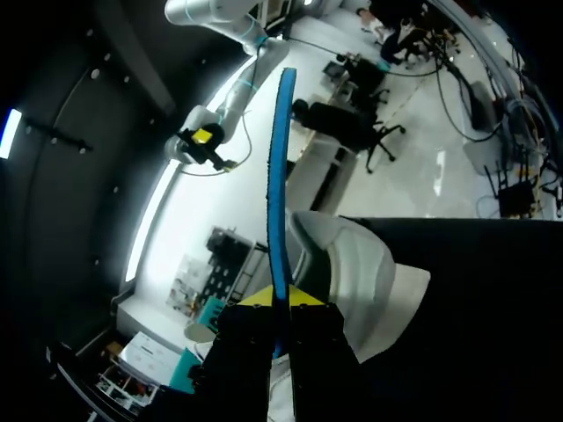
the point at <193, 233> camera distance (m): 2.91
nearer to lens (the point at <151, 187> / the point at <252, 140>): point at <151, 187>
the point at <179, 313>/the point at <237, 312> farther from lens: point at <179, 313>
